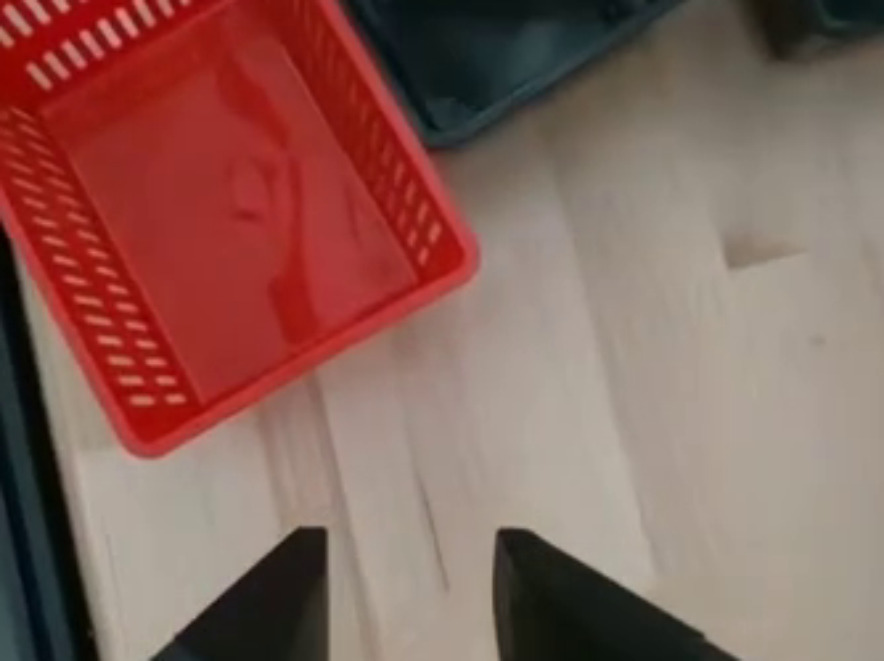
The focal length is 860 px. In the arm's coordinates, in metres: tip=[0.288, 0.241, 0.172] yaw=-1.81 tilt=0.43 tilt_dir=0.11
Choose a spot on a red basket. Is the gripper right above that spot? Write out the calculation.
Red basket: at (191, 178)
Spot straight below the gripper: (454, 498)
Offset right in the picture ≈ -0.092 m
Offset up in the picture ≈ 0.114 m
Picture right, in the arm's axes = (cos(yaw), sin(yaw)) = (cos(-1.81), sin(-1.81)) = (-0.237, -0.972)
Picture up, in the arm's axes = (-sin(yaw), cos(yaw)) = (0.972, -0.237)
Move = offset right × picture right + offset up × picture up = -0.092 × (-0.237, -0.972) + 0.114 × (0.972, -0.237) = (0.133, 0.062) m
Goal = tip + move = (0.288, 0.241) + (0.133, 0.062) = (0.421, 0.303) m
Length of the move = √(0.133² + 0.062²) = 0.147 m
Lined up (within 0.02 m)? 0.147 ≥ 0.02, so no
